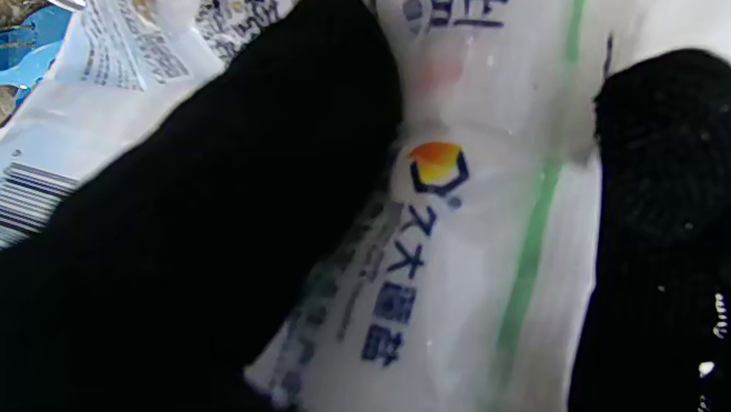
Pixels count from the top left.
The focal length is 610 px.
Q: Between the surface at (x=50, y=267) and the surface at (x=479, y=24), which is further from where the shot was taken?
A: surface at (x=479, y=24)
Q: How far away does the salt bag at (x=477, y=98) sit from the point where this was shot? Measure in millimetres. Number only.
A: 89
Q: How far apart are the surface at (x=537, y=33) and the surface at (x=560, y=60) in real space, point to point? Measure in millimetres. Number only.
A: 5
